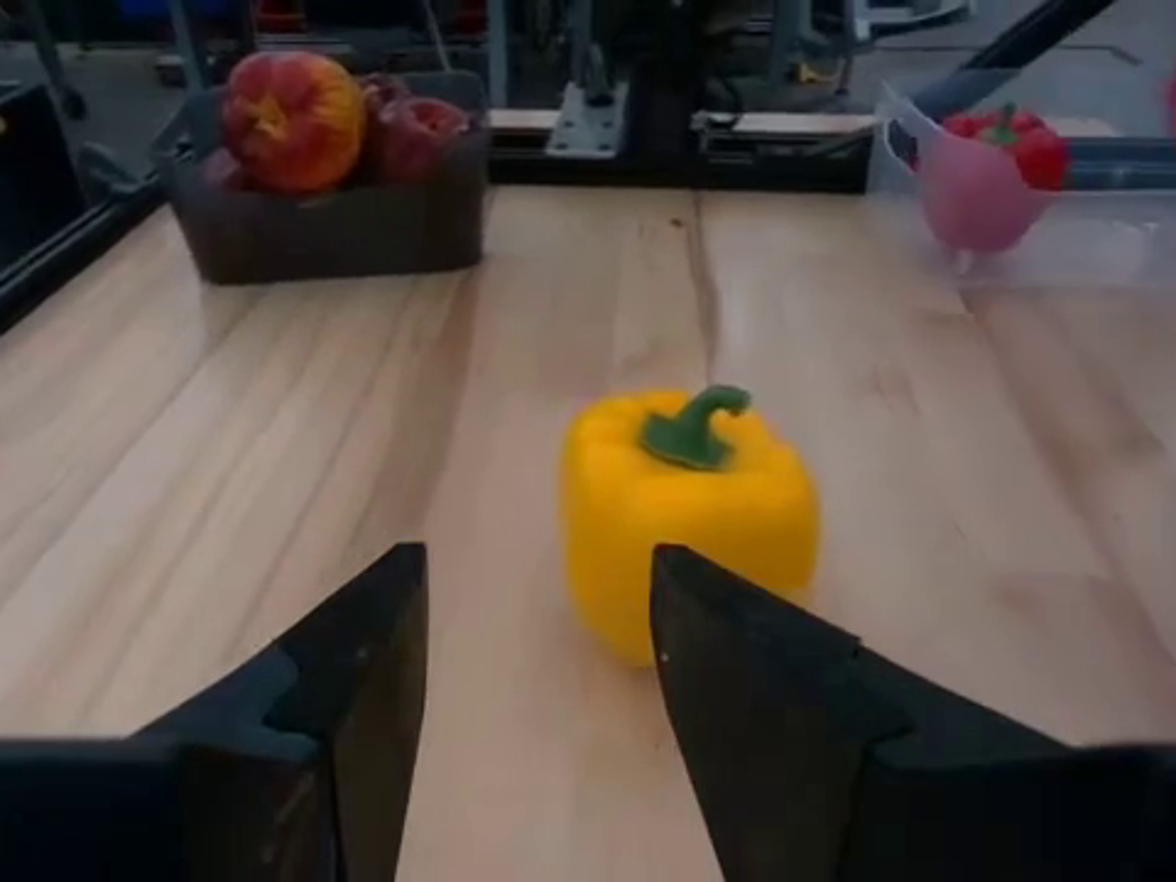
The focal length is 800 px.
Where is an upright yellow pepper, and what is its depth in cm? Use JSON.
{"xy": [692, 520], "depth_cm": 20.6}
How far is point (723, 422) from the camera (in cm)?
23.8
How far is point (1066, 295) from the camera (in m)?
0.428
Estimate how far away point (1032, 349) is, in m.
0.389
